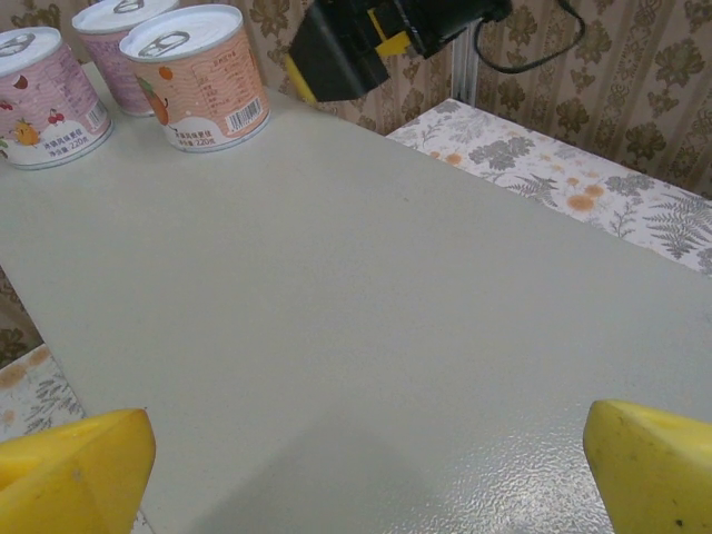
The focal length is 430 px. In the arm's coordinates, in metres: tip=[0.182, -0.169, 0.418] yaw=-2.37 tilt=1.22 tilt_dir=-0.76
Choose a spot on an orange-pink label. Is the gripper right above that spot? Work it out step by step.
Orange-pink label: at (206, 95)
Where the gripper would land: (386, 502)
Error right in the picture ≈ -0.095 m
Error up in the picture ≈ 0.212 m
Picture right, in the arm's axes = (cos(yaw), sin(yaw)) = (cos(-2.37), sin(-2.37)) = (-0.717, -0.697)
Picture up, in the arm's axes = (-sin(yaw), cos(yaw)) = (0.697, -0.717)
Move = error right · picture right + error up · picture up = -0.095 · (-0.717, -0.697) + 0.212 · (0.697, -0.717) = (0.216, -0.086) m
New position = tip + move = (0.182, -0.169) + (0.216, -0.086) = (0.398, -0.255) m
Length of the move = √(0.216² + (-0.086)²) = 0.232 m
Lined up (within 0.02 m)? 0.232 ≥ 0.02, so no
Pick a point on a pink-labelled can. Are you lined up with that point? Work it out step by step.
Pink-labelled can: at (56, 121)
Where the gripper would land: (386, 502)
Error right in the picture ≈ -0.202 m
Error up in the picture ≈ 0.220 m
Picture right, in the arm's axes = (cos(yaw), sin(yaw)) = (cos(-2.37), sin(-2.37)) = (-0.717, -0.697)
Picture up, in the arm's axes = (-sin(yaw), cos(yaw)) = (0.697, -0.717)
Move = error right · picture right + error up · picture up = -0.202 · (-0.717, -0.697) + 0.220 · (0.697, -0.717) = (0.298, -0.017) m
New position = tip + move = (0.182, -0.169) + (0.298, -0.017) = (0.480, -0.186) m
Length of the move = √(0.298² + (-0.017)²) = 0.298 m
Lined up (within 0.02 m)? 0.298 ≥ 0.02, so no
